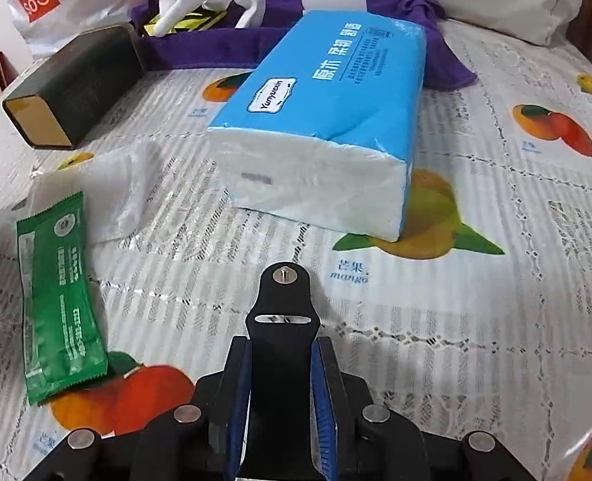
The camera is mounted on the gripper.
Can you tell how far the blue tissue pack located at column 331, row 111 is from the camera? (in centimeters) around 13.8 cm
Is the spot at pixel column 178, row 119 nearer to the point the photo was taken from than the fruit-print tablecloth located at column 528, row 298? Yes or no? no
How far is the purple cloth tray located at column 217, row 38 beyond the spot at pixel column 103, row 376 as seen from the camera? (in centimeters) around 12.4 cm
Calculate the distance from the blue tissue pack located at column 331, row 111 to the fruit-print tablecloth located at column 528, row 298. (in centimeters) around 12.9 cm
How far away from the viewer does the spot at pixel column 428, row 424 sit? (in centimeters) around 11.7 cm
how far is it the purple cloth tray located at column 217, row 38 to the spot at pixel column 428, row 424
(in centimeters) around 31.1 cm
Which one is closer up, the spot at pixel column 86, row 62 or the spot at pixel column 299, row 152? the spot at pixel column 299, row 152
